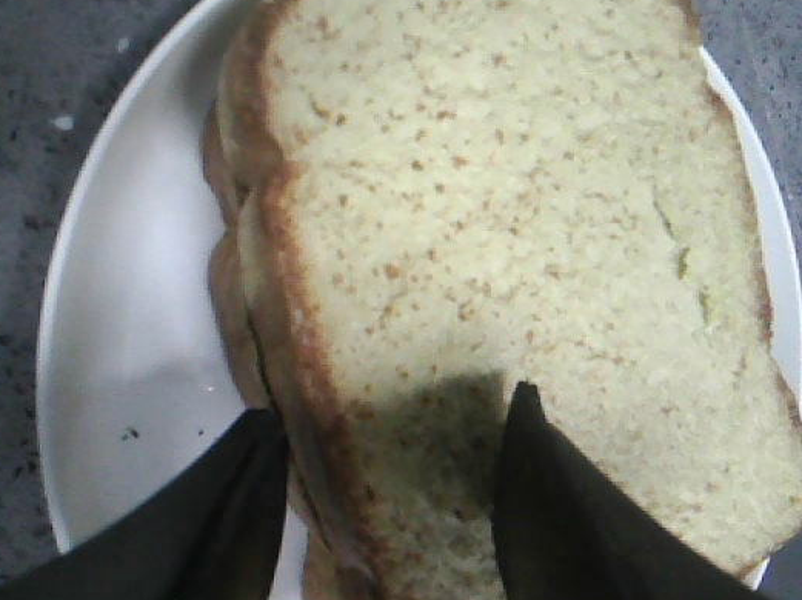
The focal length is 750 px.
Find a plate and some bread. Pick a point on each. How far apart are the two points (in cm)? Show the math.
Plate: at (136, 396), depth: about 13.4 cm
Bread: at (485, 180), depth: about 13.0 cm
Offset in the image plane: about 7.2 cm
Depth offset = 13.4 - 13.0 = 0.4 cm
Distance = sqrt(offset in the image plane^2 + depth offset^2) = sqrt(7.2^2 + 0.4^2) = 7.2 cm
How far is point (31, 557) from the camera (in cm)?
13.1
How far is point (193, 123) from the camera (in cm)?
13.8
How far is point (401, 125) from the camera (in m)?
0.122
